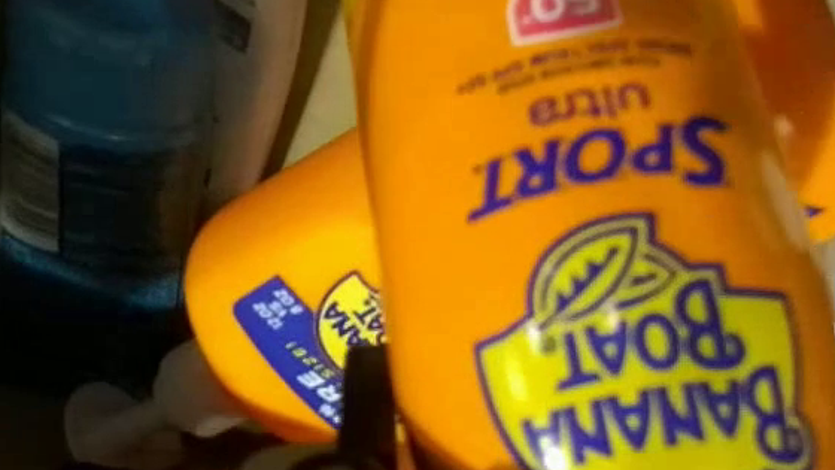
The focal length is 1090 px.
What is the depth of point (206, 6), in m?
0.234
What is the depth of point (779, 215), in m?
0.138
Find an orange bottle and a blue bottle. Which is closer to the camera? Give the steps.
Orange bottle: at (618, 187), depth ≈ 13.5 cm
Blue bottle: at (103, 127), depth ≈ 23.4 cm
Compare the depths: 13.5 < 23.4
Closer: orange bottle
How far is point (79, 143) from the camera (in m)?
0.238
